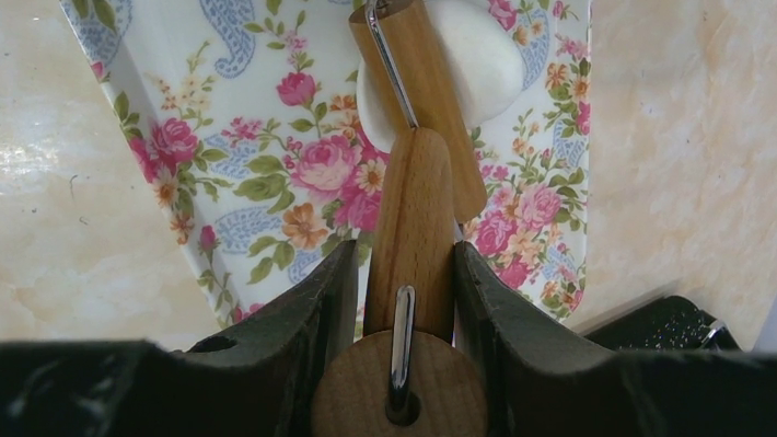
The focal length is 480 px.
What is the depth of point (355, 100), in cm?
21.2
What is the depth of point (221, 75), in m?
0.185
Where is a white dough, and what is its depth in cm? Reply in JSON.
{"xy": [482, 53], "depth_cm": 20.3}
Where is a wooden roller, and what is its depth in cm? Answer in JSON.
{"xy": [414, 236], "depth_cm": 13.2}
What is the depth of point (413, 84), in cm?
18.0
